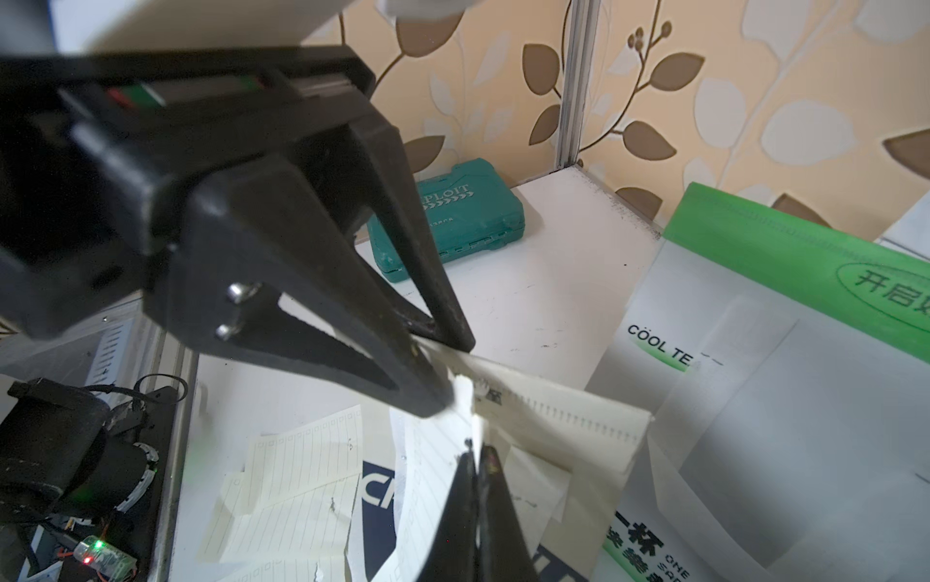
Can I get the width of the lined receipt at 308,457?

69 mm

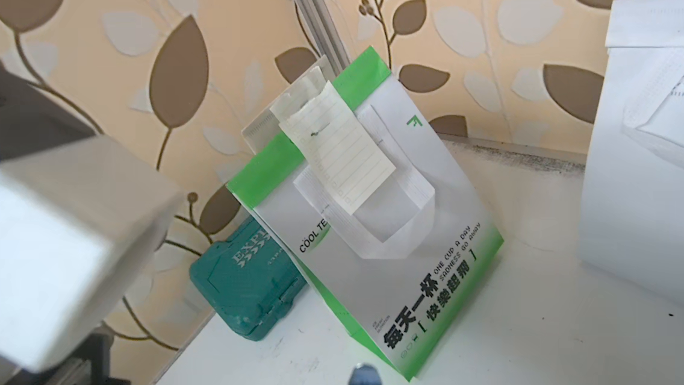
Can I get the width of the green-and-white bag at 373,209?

199 mm

